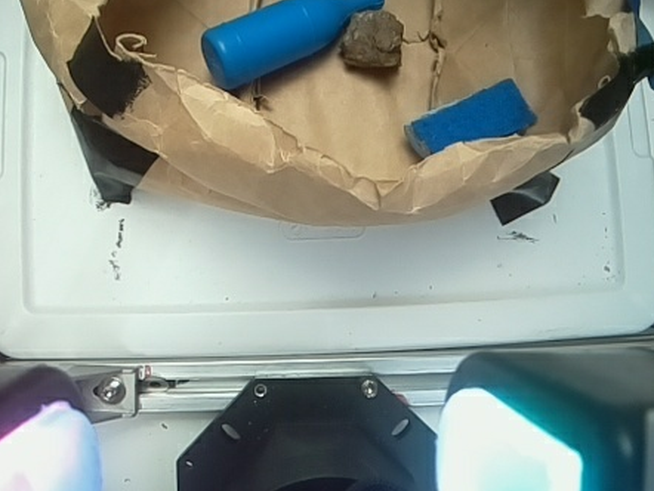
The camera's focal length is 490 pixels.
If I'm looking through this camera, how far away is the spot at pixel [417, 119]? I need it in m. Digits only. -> 0.293
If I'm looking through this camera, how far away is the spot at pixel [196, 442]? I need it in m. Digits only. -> 0.269
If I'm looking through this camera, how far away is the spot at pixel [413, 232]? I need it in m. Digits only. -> 0.297
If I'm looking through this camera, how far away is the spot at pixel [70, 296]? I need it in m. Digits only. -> 0.271
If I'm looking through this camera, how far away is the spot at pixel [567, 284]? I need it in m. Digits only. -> 0.307
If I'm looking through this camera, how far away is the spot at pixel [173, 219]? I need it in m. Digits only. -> 0.281
